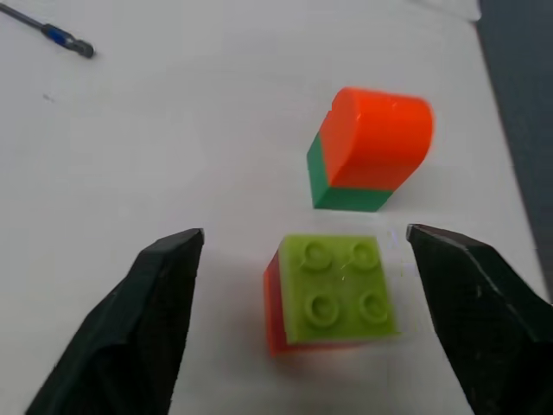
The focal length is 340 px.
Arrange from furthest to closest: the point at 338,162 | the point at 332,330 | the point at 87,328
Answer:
1. the point at 338,162
2. the point at 332,330
3. the point at 87,328

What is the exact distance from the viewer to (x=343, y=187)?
0.496ft

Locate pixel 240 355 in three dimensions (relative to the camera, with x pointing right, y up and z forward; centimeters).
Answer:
(-1.2, -5.3, 12.3)

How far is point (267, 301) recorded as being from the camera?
0.434 ft

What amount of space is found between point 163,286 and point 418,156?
0.109m

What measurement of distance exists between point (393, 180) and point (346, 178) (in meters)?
0.021

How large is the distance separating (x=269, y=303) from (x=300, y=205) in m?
0.056

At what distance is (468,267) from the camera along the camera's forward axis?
7.3cm

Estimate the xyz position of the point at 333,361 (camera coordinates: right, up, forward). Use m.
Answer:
(0.022, -0.059, 0.131)

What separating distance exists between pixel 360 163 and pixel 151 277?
0.094 metres

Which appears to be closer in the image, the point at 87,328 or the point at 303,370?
the point at 87,328

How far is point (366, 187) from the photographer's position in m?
0.151

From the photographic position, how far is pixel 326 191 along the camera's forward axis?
0.506 ft

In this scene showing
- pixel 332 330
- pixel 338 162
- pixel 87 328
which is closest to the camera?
pixel 87 328

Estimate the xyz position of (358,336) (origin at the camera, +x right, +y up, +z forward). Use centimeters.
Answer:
(2.5, -3.8, 10.2)

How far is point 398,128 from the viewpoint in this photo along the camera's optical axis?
12.8 cm

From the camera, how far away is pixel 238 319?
0.129 metres

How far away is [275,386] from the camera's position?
0.123 m

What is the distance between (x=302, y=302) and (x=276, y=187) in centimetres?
7.7

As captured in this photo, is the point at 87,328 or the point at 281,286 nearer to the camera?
the point at 87,328

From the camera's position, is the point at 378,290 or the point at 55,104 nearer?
the point at 378,290

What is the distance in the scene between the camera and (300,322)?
0.101m
